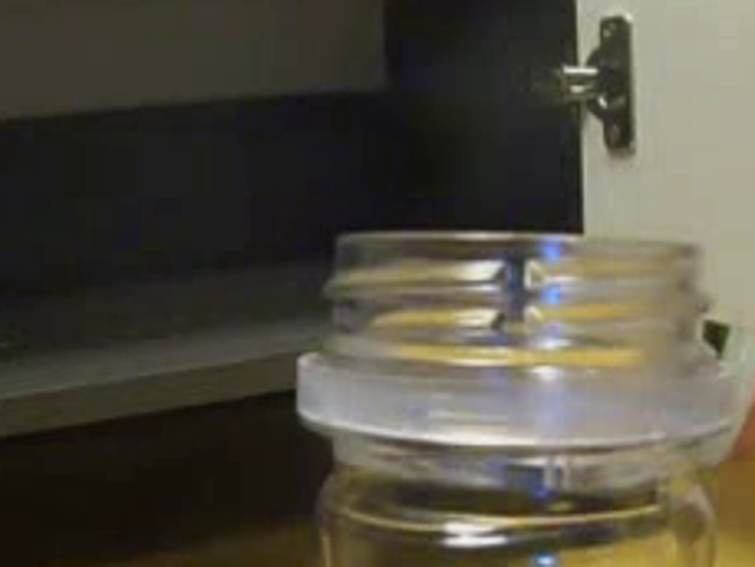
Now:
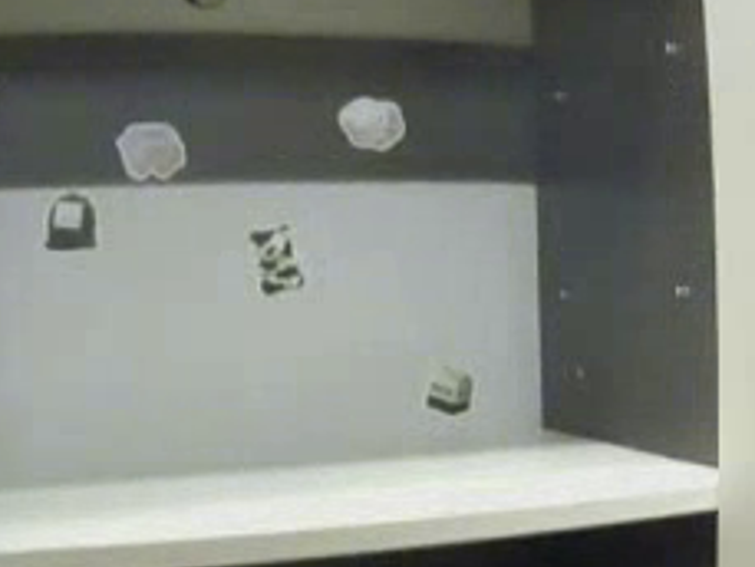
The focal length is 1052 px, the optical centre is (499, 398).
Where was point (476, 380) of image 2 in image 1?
out of view
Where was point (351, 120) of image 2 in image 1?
out of view
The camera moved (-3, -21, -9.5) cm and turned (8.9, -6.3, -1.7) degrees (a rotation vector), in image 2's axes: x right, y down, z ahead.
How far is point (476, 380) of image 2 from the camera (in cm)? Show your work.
Same point in image 1: out of view, so can't triangulate
Depth ≈ 76.1 cm
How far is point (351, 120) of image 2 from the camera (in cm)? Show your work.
Same point in image 1: out of view, so can't triangulate
Depth ≈ 70.5 cm
